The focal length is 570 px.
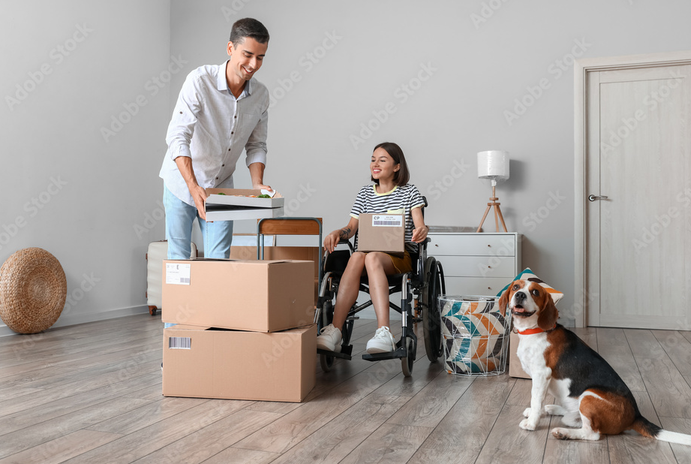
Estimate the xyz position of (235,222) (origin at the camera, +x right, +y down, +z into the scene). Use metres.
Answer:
(-0.91, -0.08, 4.67)

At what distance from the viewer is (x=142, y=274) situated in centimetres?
453

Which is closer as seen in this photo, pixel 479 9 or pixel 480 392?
pixel 480 392

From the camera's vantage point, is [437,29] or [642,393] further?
[437,29]

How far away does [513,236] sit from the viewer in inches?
141

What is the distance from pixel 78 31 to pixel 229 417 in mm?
3268

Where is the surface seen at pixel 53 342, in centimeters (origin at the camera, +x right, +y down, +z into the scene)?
(-163, 62, 315)

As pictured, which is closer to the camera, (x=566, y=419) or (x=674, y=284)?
(x=566, y=419)

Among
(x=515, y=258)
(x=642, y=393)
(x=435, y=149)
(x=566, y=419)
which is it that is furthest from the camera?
(x=435, y=149)

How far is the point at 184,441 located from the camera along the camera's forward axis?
5.03ft

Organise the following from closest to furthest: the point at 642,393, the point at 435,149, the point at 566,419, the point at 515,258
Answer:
the point at 566,419 < the point at 642,393 < the point at 515,258 < the point at 435,149

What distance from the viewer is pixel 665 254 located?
3746mm

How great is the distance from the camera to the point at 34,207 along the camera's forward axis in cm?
360

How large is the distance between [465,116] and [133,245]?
274 centimetres

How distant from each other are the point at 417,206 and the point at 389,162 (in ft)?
0.82

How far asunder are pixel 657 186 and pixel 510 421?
2704 mm

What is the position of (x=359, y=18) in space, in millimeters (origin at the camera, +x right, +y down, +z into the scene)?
(112, -1674, 4418)

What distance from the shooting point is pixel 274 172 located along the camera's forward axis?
4.66 m

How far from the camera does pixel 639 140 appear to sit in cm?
380

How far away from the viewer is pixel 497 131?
4044 millimetres

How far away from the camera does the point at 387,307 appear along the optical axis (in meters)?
2.30

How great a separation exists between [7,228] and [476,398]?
9.67 ft

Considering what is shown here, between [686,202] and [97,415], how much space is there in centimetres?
365
